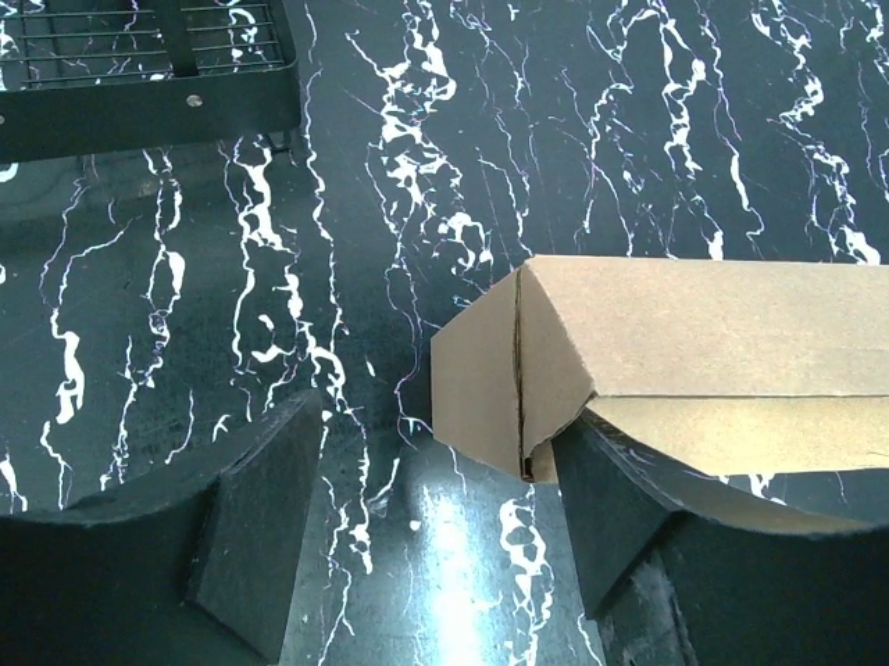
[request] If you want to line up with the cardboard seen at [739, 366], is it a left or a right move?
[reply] From what I can see, right.
